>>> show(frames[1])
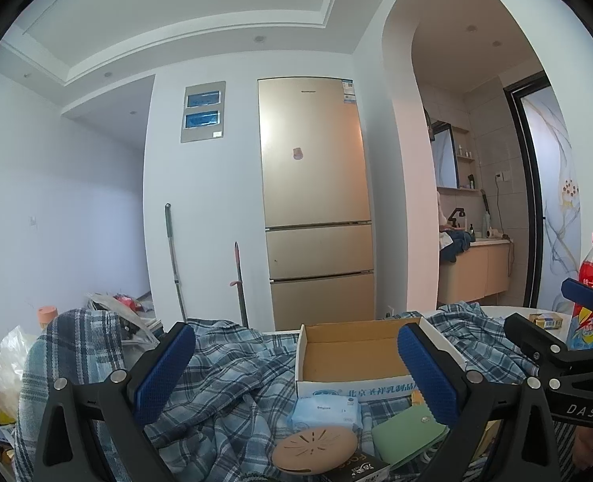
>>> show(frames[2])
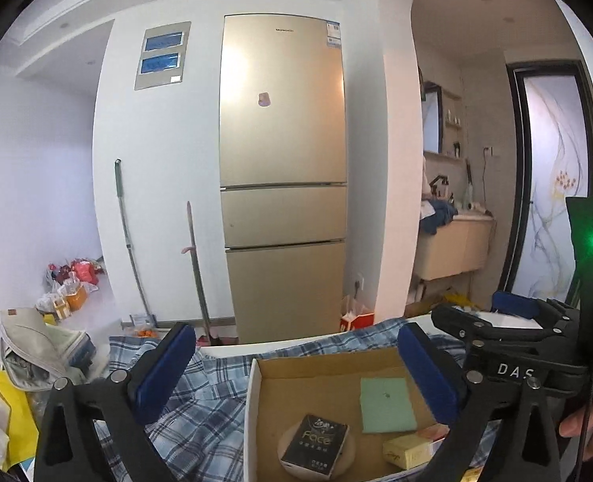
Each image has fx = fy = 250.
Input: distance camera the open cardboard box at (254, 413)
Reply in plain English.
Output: 0.23 meters or so.
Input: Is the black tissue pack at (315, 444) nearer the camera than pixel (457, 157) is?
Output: Yes
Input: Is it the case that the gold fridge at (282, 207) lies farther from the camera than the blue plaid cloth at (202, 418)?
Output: Yes
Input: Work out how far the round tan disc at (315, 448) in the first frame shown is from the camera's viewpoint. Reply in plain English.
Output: 0.16 meters or so.
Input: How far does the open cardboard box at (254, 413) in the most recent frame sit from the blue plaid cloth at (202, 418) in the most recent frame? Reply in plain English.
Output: Around 0.07 meters.
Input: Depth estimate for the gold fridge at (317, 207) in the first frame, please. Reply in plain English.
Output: Somewhere near 1.15 meters.
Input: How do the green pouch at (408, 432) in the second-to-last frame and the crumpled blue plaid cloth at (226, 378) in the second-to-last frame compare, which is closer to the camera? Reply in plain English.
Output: Looks like the green pouch.
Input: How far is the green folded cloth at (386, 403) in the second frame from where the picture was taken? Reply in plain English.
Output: Maybe 0.25 meters.
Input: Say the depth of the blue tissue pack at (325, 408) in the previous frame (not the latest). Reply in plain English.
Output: I'd say 0.23 meters.
